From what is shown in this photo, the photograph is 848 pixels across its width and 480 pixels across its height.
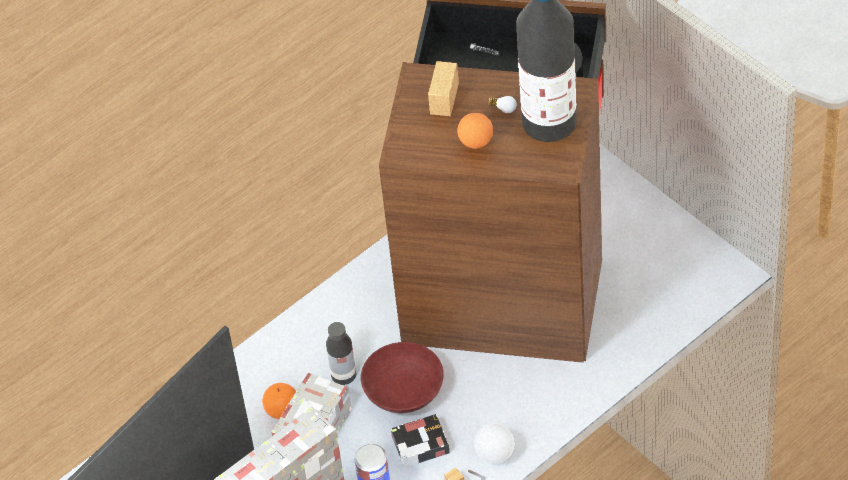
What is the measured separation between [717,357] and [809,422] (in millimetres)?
626

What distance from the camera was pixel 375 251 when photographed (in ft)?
15.579

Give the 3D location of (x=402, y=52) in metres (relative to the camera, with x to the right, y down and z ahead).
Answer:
(-0.051, -0.441, 6.265)

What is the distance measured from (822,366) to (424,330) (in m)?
1.361

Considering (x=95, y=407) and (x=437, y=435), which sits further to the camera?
(x=95, y=407)

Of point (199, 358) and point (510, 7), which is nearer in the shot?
point (199, 358)

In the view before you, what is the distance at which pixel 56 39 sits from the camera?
20.879ft

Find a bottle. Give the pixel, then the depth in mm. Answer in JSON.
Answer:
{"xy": [340, 354], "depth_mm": 4505}

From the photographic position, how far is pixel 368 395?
450.4cm

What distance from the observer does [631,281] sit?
467.0cm

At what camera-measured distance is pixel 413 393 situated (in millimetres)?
4550

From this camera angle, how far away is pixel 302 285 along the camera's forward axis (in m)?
5.862

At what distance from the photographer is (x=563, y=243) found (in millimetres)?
4314

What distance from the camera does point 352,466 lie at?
4.472 m

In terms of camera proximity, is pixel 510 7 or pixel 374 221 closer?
pixel 510 7

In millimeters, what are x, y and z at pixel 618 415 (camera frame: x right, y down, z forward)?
(402, 363, 5513)

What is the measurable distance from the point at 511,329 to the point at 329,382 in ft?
1.057

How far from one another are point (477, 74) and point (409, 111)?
0.435ft
